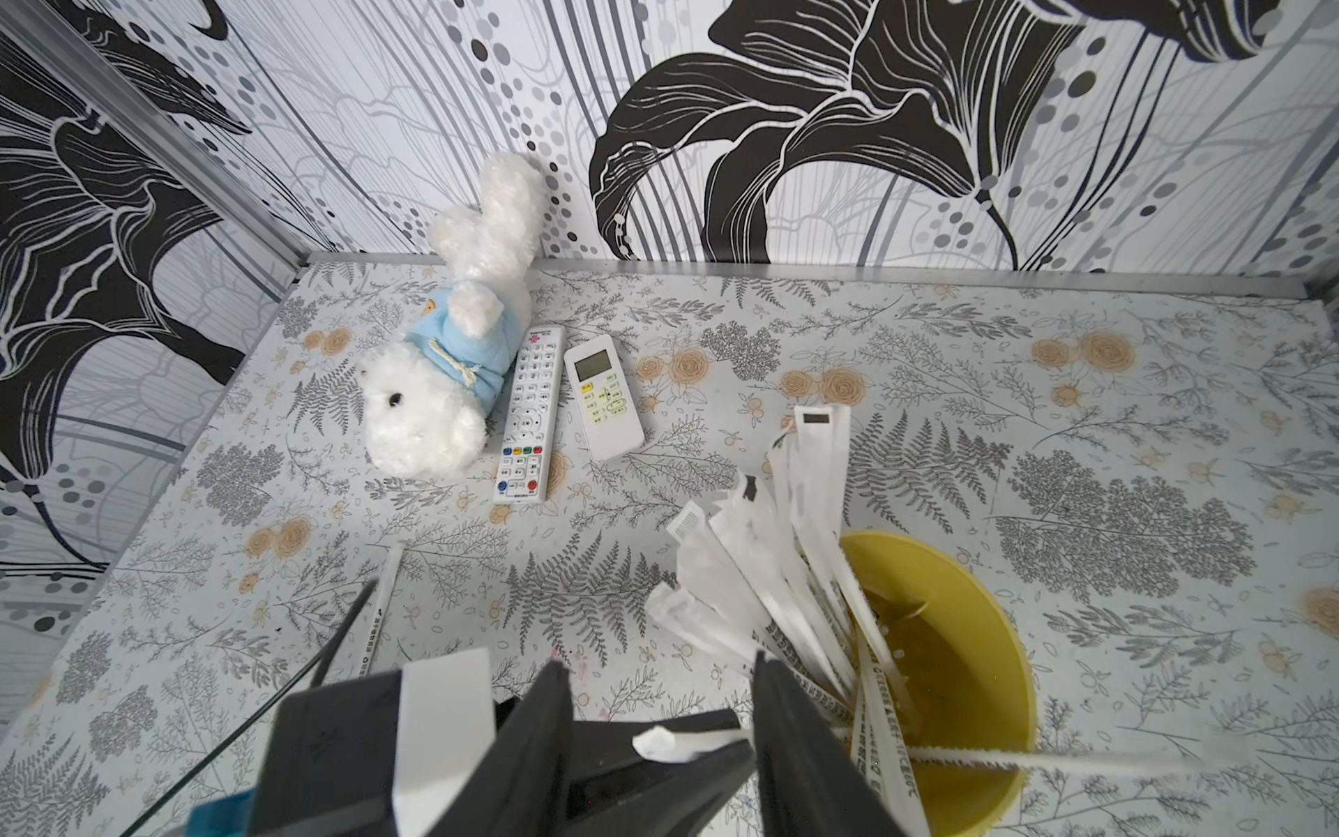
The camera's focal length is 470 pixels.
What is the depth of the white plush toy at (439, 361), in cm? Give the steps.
True span ≈ 30.2 cm
Edge pixels: (396, 475), (518, 155)
Span in pixels = sqrt((518 - 396)^2 + (475 - 155)^2) = 342 px
Distance from the camera = focal length * true span / span in pixels = 470 * 30.2 / 342 = 41.5 cm
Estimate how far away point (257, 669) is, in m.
0.43
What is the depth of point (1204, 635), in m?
0.30
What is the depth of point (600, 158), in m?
0.47
